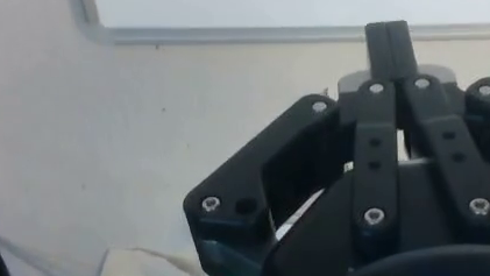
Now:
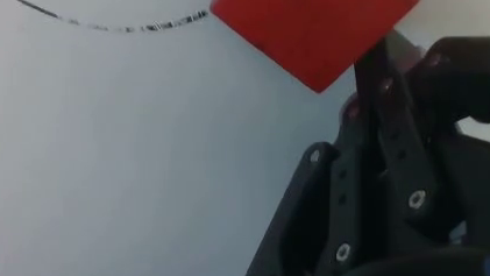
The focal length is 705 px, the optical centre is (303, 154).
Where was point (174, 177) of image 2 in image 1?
out of view
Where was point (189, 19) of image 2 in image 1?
out of view
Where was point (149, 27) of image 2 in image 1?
out of view
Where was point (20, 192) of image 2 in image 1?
out of view
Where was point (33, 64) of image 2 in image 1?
out of view
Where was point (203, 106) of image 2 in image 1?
out of view
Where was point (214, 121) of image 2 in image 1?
out of view
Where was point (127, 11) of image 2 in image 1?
out of view
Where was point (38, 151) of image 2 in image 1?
out of view
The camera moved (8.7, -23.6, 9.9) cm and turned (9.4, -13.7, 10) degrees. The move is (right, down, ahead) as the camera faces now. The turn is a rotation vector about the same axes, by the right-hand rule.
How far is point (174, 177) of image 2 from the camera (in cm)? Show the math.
Match in image 1: out of view, so can't triangulate
Estimated depth ≈ 33.9 cm
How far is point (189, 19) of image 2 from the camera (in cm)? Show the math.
Match in image 1: out of view, so can't triangulate
Estimated depth ≈ 28.9 cm
